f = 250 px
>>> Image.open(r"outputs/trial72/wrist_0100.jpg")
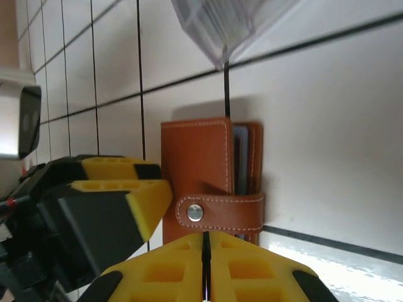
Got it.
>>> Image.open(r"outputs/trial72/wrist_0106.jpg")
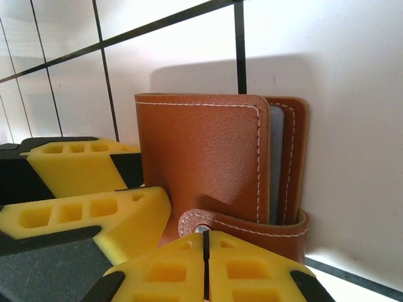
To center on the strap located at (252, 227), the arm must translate right.
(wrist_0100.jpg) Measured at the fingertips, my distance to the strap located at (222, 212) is 4.8cm.
